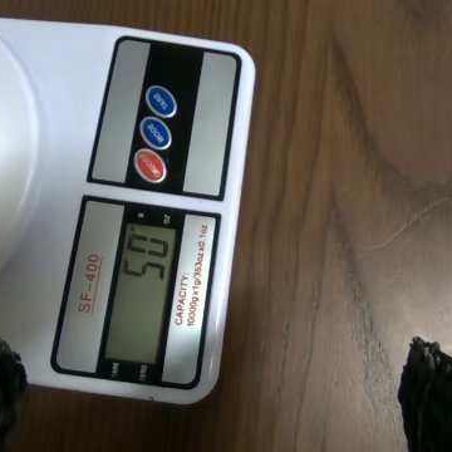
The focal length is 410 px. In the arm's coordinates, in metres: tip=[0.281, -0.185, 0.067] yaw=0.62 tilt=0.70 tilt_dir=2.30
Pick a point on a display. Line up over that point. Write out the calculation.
Display: at (146, 258)
Spot straight below the gripper: (229, 352)
Offset right in the image ≈ -0.032 m
Offset up in the image ≈ 0.036 m
Image right, in the arm's axes = (cos(yaw), sin(yaw)) = (cos(0.62), sin(0.62)) = (0.814, 0.581)
Image up, in the arm's axes = (-sin(yaw), cos(yaw)) = (-0.581, 0.814)
Move = offset right × image right + offset up × image up = -0.032 × (0.814, 0.581) + 0.036 × (-0.581, 0.814) = (-0.047, 0.011) m
New position = tip + move = (0.281, -0.185) + (-0.047, 0.011) = (0.234, -0.174) m
Distance to move = √((-0.047)² + 0.011²) = 0.048 m
Already lined up (within 0.02 m)? 0.048 ≥ 0.02, so no
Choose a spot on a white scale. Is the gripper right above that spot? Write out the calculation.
White scale: at (74, 268)
Spot straight below the gripper: (229, 352)
Offset right in the image ≈ -0.059 m
Offset up in the image ≈ 0.031 m
Image right, in the arm's axes = (cos(yaw), sin(yaw)) = (cos(0.62), sin(0.62)) = (0.814, 0.581)
Image up, in the arm's axes = (-sin(yaw), cos(yaw)) = (-0.581, 0.814)
Move = offset right × image right + offset up × image up = -0.059 × (0.814, 0.581) + 0.031 × (-0.581, 0.814) = (-0.066, -0.009) m
New position = tip + move = (0.281, -0.185) + (-0.066, -0.009) = (0.215, -0.194) m
Distance to move = √((-0.066)² + (-0.009)²) = 0.067 m
Lined up (within 0.02 m)? 0.067 ≥ 0.02, so no
